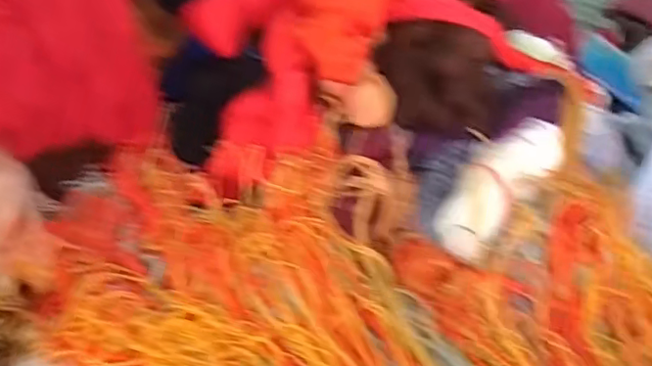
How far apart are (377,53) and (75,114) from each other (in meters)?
0.306

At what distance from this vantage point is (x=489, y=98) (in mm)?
592

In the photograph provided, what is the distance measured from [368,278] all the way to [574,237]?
0.640ft

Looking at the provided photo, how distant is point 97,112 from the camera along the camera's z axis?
0.578 m

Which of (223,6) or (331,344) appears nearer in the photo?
(331,344)

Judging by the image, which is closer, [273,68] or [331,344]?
[331,344]

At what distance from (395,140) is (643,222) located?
0.300m

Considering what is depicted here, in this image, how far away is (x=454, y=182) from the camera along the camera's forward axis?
0.604 m

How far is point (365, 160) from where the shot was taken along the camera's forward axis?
58.0cm

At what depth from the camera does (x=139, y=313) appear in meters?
0.557

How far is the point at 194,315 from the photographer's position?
1.817 ft

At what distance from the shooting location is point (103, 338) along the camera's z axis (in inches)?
21.50

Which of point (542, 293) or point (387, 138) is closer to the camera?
point (542, 293)

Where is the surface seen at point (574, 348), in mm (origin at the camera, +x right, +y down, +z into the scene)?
(218, 146, 529)

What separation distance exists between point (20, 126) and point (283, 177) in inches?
9.58

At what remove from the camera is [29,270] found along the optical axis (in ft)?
1.845

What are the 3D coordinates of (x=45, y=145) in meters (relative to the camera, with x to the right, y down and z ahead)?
(-0.255, -0.034, 0.547)

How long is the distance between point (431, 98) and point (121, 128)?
315mm

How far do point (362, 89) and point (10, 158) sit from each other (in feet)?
1.078

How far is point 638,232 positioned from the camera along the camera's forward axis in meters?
0.656

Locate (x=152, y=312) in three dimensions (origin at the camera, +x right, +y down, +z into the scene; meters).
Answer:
(-0.161, 0.120, 0.556)
